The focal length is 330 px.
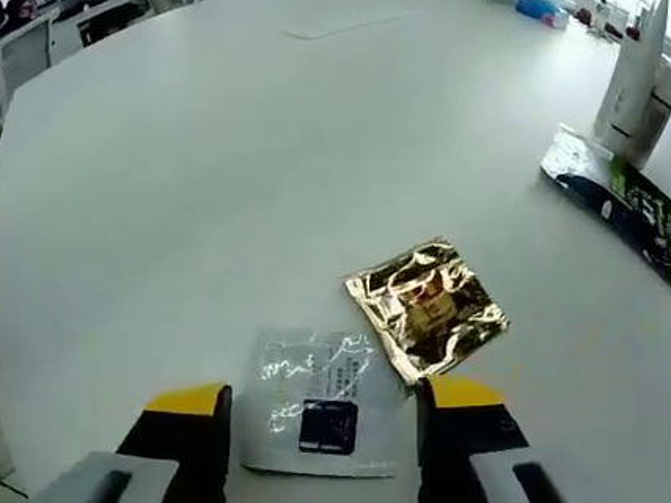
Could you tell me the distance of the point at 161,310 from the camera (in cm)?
15.2

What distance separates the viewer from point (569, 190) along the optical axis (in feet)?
0.665

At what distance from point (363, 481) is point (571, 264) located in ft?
0.545

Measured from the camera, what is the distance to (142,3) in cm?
201.2

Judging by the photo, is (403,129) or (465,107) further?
(465,107)

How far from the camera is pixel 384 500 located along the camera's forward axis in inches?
4.09

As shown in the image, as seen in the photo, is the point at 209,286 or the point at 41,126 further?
the point at 41,126

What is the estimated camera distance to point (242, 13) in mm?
508

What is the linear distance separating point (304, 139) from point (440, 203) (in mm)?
110

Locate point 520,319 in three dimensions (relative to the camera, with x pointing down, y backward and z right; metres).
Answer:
(0.036, -0.149, 0.095)

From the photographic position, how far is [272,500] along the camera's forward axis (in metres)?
0.103

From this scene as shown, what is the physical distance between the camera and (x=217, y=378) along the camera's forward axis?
134 mm

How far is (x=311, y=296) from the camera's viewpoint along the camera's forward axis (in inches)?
6.29

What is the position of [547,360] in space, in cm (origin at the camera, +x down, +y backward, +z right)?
(5.6, -13.5, 10.6)

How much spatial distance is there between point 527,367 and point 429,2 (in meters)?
0.774

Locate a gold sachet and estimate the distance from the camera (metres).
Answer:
[428,307], 0.154 metres

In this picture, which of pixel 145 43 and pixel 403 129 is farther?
pixel 145 43

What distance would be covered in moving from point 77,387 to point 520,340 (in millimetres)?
224
